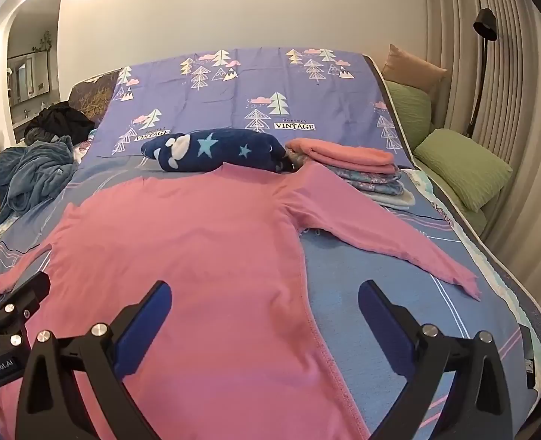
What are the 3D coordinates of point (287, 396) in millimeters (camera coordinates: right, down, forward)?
(15, 144, 146)

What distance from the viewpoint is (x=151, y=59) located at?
101.6 centimetres

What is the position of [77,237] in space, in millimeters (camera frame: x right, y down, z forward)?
(-319, 31, 282)

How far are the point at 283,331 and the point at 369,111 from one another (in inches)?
42.16

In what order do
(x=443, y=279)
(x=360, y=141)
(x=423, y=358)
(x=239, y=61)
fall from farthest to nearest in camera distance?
1. (x=239, y=61)
2. (x=360, y=141)
3. (x=443, y=279)
4. (x=423, y=358)

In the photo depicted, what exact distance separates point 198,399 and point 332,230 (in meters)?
0.257

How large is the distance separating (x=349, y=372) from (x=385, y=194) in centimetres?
36.4

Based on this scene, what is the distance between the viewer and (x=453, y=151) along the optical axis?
31.48 inches

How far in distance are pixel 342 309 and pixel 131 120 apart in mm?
1185

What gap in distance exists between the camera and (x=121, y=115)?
3.037ft

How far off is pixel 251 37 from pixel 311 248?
1.313 metres

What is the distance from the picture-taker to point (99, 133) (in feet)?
2.852

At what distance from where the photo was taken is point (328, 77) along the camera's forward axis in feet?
3.236

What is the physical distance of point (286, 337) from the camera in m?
0.191

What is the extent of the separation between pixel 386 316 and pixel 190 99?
1.136 m

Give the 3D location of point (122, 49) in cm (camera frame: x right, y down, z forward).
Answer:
(-95.0, -110.5, 93.6)

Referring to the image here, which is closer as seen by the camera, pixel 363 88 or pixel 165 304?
pixel 165 304

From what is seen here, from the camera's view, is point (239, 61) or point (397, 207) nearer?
point (397, 207)

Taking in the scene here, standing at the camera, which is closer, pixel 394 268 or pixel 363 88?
pixel 394 268

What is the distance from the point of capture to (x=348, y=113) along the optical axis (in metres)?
0.928

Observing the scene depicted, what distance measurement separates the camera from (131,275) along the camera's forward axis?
23.6cm

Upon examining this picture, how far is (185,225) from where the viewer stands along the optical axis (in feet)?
1.052

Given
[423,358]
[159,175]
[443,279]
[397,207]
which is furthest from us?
[159,175]
